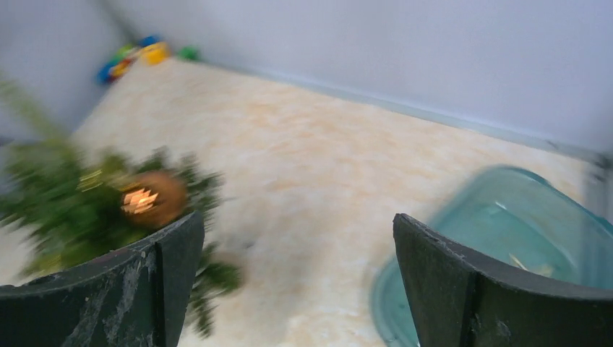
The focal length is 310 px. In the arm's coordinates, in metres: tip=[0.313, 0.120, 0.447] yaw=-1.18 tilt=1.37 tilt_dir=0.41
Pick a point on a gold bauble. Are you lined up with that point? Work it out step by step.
Gold bauble: pixel (154, 204)
Where the gripper would land, going straight down: (329, 311)
Gap right in the picture ≈ -0.122 m
Gap up in the picture ≈ 0.044 m
Picture right, in the arm's axes = (cos(yaw), sin(yaw)) = (cos(-1.18), sin(-1.18)) = (0.381, -0.925)
Picture up, in the arm's axes = (-sin(yaw), cos(yaw)) = (0.925, 0.381)
Move = gap right × picture right + gap up × picture up = -0.122 × (0.381, -0.925) + 0.044 × (0.925, 0.381) = (-0.006, 0.130) m
Target = tip + move = (0.313, 0.120) + (-0.006, 0.130) = (0.307, 0.250) m
Length of the move = √((-0.006)² + 0.130²) = 0.130 m
Lined up (within 0.02 m)? 0.130 ≥ 0.02, so no
